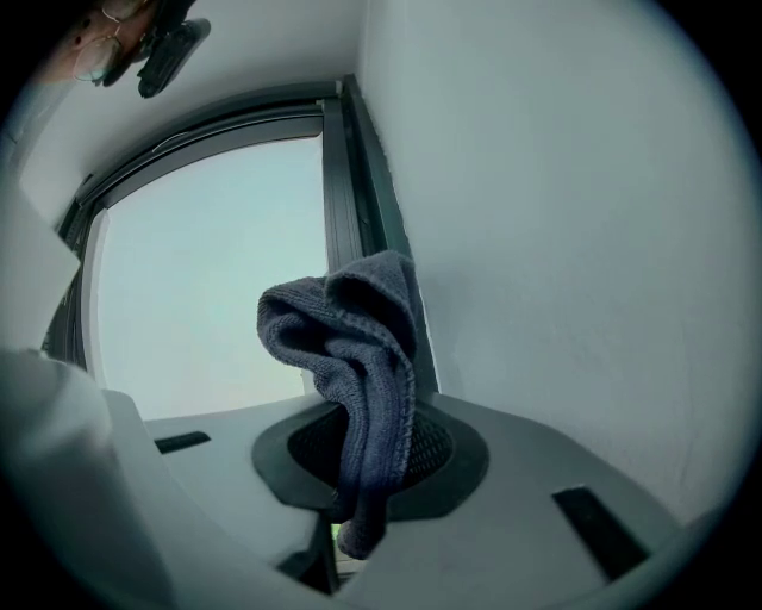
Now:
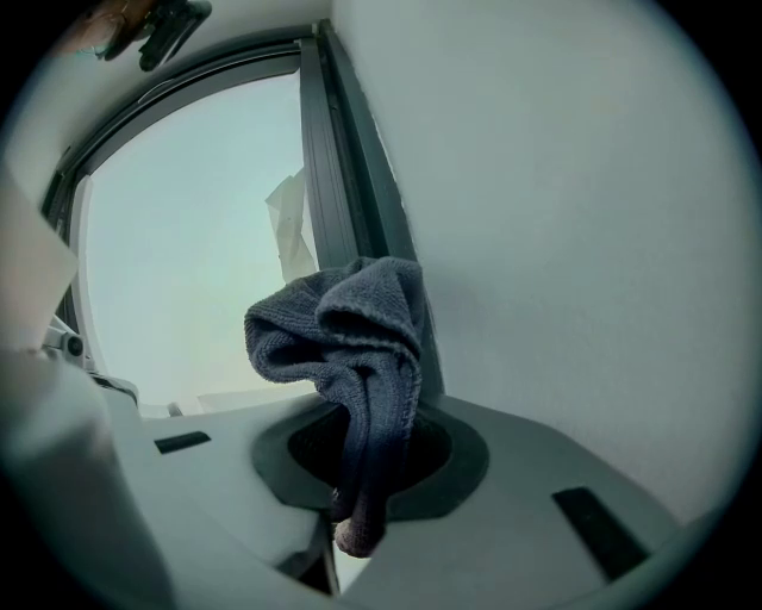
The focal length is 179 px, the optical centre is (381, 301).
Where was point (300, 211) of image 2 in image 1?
hidden
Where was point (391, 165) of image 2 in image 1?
[439, 372]
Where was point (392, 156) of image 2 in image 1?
[441, 363]
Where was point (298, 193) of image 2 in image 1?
hidden
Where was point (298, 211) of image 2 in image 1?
hidden
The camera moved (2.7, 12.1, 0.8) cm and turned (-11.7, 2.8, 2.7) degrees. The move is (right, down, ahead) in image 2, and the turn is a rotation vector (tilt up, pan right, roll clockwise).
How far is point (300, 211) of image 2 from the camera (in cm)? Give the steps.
In image 1: hidden, so can't triangulate
Estimated depth ≈ 21.6 cm
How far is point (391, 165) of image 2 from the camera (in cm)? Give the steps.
In image 1: (439, 372)
Lens distortion: too large to triangulate
Estimated depth ≈ 11.2 cm
